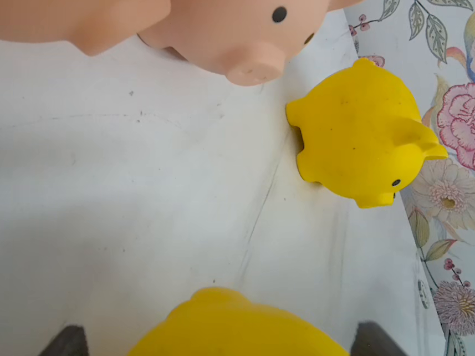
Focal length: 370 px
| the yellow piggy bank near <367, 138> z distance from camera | 29 centimetres |
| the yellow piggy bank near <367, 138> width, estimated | 11 centimetres |
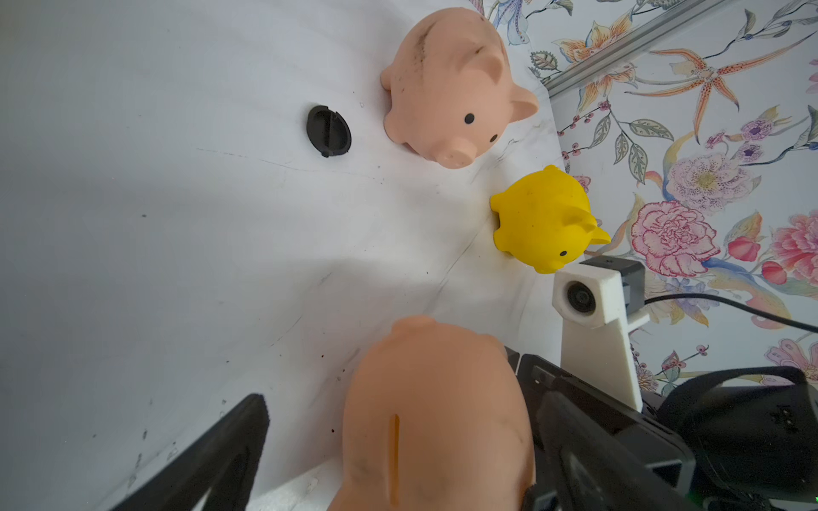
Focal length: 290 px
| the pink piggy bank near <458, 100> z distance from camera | 21 centimetres |
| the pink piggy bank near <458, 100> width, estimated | 11 centimetres |
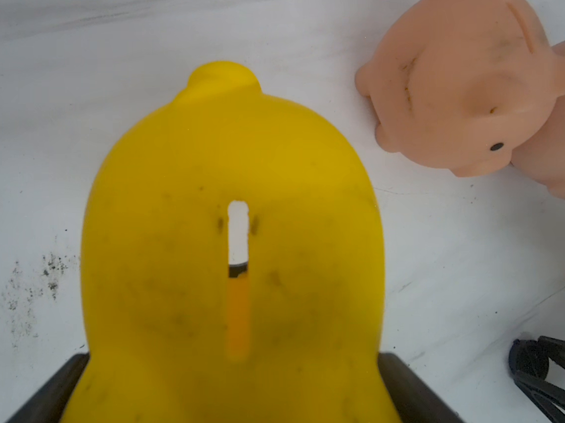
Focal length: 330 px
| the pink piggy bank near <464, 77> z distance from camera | 19 centimetres |
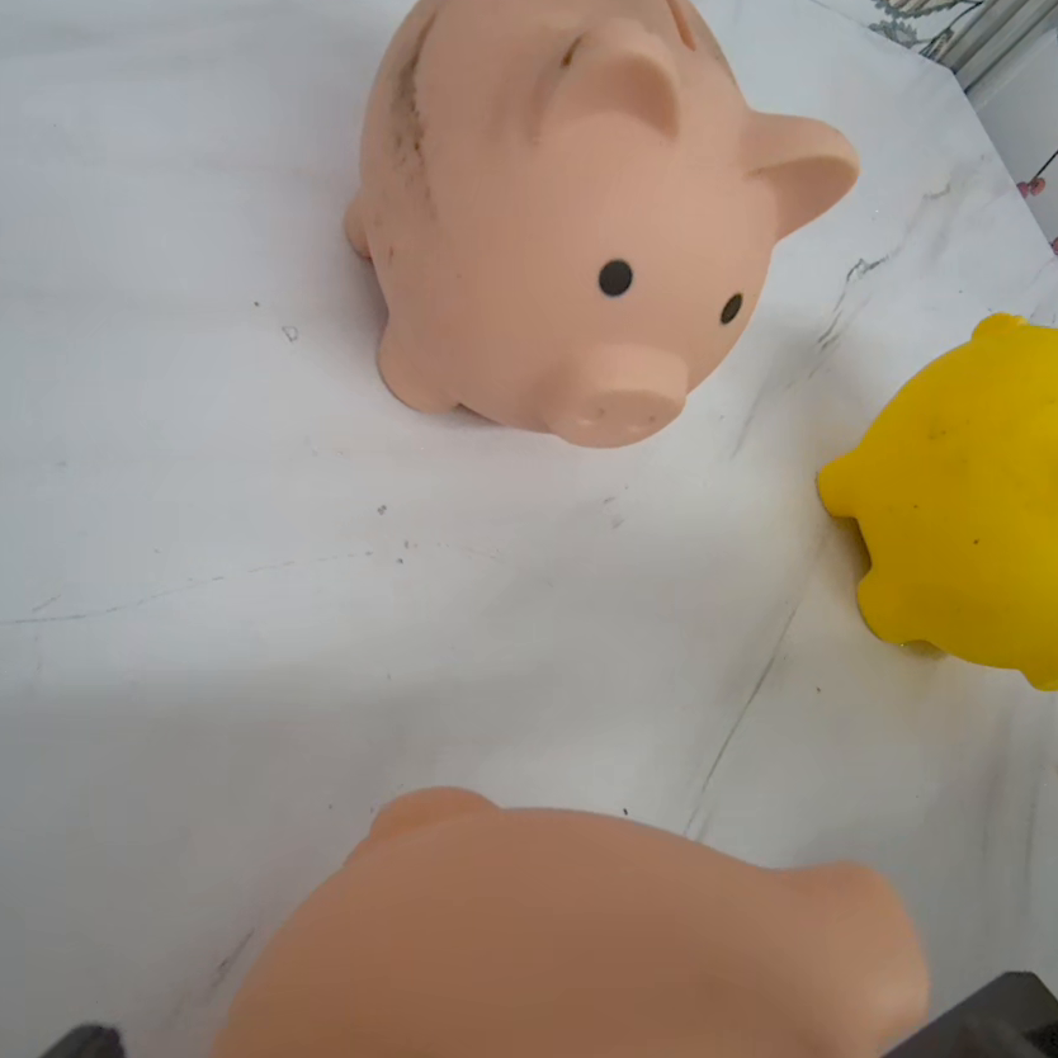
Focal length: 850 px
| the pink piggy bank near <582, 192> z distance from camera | 18 centimetres |
